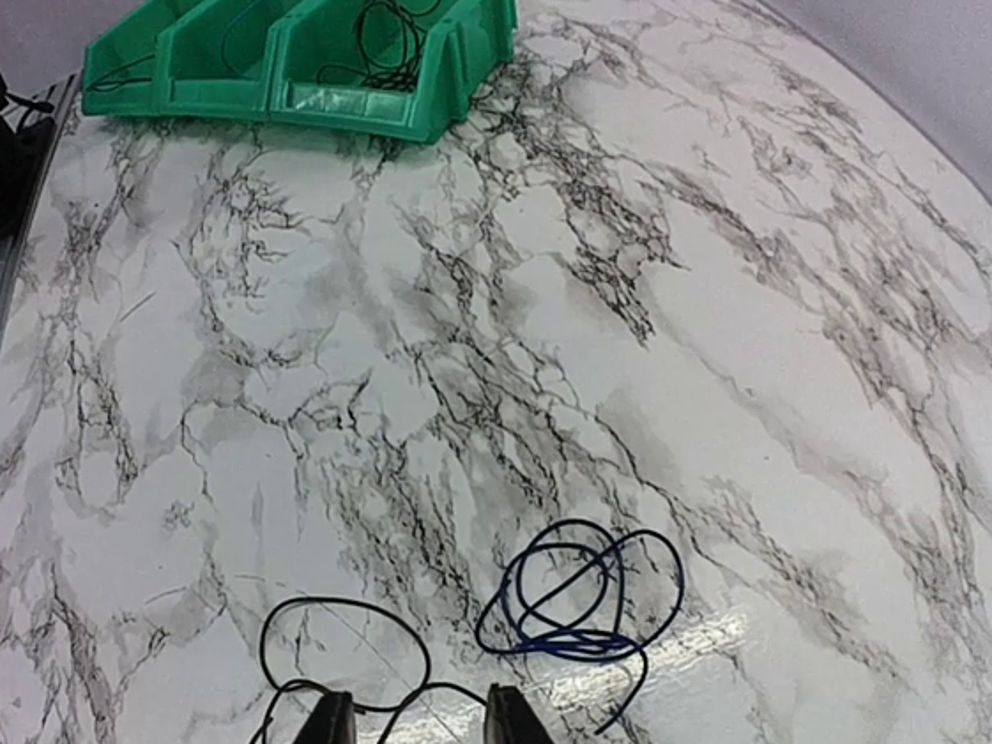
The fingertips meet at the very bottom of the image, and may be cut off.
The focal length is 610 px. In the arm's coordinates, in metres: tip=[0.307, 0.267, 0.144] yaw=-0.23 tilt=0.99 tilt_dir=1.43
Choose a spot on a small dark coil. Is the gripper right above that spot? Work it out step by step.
Small dark coil: at (580, 599)
Going straight down, the gripper lands at: (471, 726)
Gap right in the image ≈ 0.044 m
Gap up in the image ≈ 0.047 m
Image right, in the arm's axes = (cos(yaw), sin(yaw)) = (cos(-0.23), sin(-0.23)) = (0.974, -0.228)
Image up, in the arm's axes = (-sin(yaw), cos(yaw)) = (0.228, 0.974)
Move = gap right × image right + gap up × image up = 0.044 × (0.974, -0.228) + 0.047 × (0.228, 0.974) = (0.054, 0.036) m
Goal = tip + move = (0.307, 0.267) + (0.054, 0.036) = (0.361, 0.303) m
Distance to move = √(0.054² + 0.036²) = 0.065 m
Lined up (within 0.02 m)? 0.065 ≥ 0.02, so no
